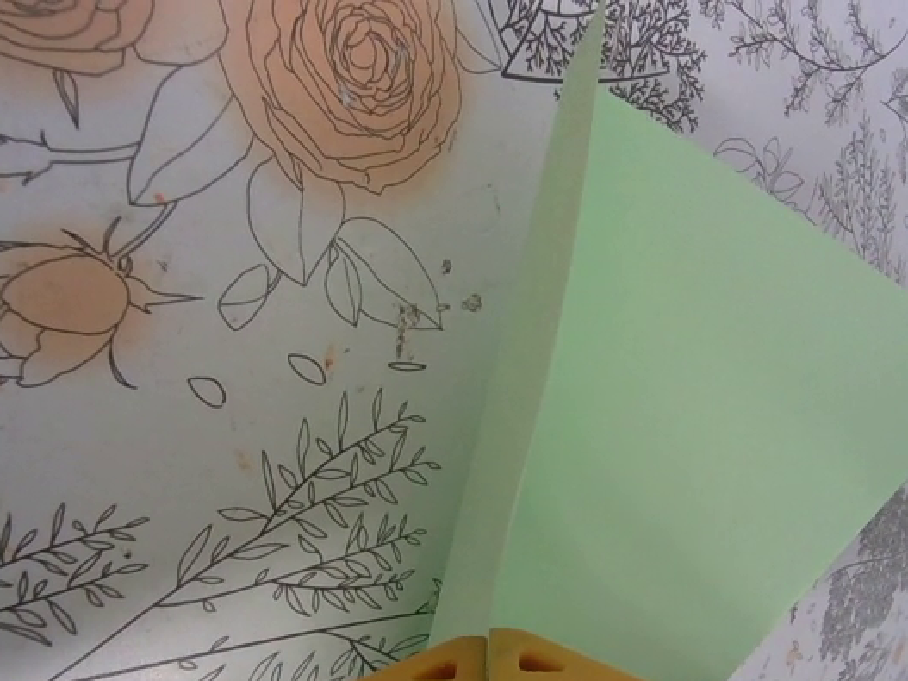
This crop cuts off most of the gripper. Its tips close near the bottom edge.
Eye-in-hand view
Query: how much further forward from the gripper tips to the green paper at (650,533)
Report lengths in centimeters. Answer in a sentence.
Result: Along where the gripper points, the separation between its tips and the green paper at (650,533) is 4.8 cm.
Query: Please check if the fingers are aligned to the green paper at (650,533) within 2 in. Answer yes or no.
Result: Yes.
